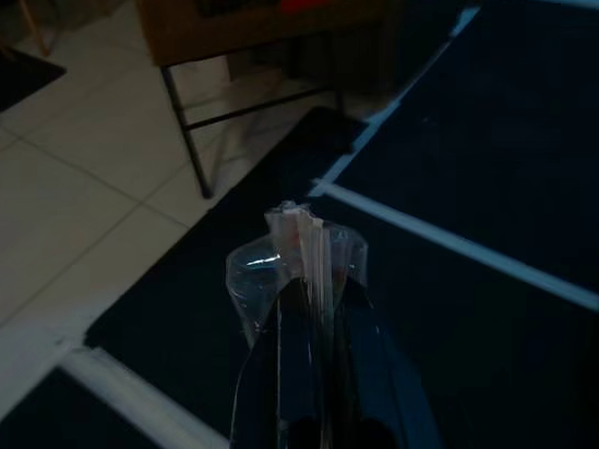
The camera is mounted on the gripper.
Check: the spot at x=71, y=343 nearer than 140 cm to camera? Yes
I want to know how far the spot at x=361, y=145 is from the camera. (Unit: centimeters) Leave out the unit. 119.0
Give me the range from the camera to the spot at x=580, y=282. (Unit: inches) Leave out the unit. 35.1
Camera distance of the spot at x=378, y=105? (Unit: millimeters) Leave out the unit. 1297
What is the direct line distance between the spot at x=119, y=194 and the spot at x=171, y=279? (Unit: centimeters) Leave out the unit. 33.2
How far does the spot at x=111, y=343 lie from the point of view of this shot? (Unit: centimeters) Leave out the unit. 87.5
